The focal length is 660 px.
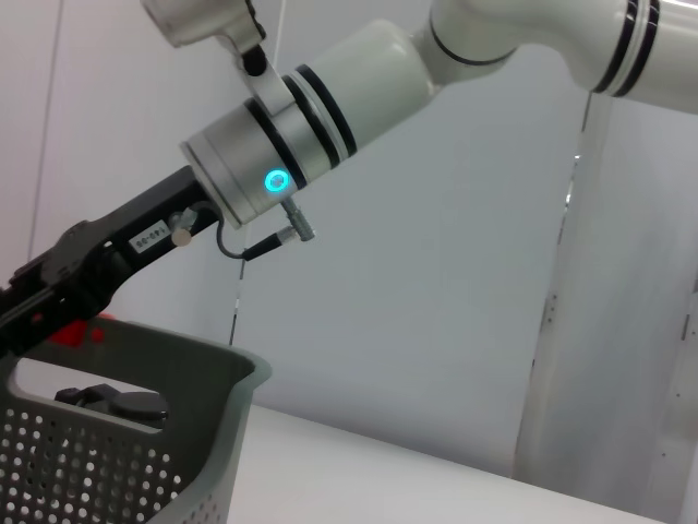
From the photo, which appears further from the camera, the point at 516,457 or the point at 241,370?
the point at 516,457

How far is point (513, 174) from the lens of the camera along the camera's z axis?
31.80 inches

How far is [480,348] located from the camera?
0.829 m

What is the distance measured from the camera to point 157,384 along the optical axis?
40.8 cm

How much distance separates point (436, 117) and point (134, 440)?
0.559 metres

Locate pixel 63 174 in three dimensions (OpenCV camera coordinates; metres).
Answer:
(-0.227, -0.076, 0.547)

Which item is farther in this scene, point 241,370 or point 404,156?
point 404,156

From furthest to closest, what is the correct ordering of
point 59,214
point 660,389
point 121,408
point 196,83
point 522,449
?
point 660,389, point 522,449, point 196,83, point 59,214, point 121,408

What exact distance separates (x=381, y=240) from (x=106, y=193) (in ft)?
1.180

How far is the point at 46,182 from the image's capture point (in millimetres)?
531

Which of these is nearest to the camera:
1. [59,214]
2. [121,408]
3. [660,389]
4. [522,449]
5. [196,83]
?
[121,408]

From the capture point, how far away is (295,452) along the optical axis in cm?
75.8

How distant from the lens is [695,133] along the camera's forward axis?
2.948 ft

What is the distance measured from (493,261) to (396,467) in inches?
10.75

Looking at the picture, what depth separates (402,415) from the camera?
2.805 feet

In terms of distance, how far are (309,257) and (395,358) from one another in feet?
0.566

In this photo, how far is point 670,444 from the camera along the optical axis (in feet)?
5.095

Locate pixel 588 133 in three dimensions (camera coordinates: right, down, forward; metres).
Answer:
(0.291, -0.157, 0.793)

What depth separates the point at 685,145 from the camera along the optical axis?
892 millimetres

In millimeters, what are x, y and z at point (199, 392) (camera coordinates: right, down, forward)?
(-86, 76, 400)

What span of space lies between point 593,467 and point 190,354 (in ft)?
2.347

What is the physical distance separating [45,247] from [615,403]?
75.4cm

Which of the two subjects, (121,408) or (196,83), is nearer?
(121,408)
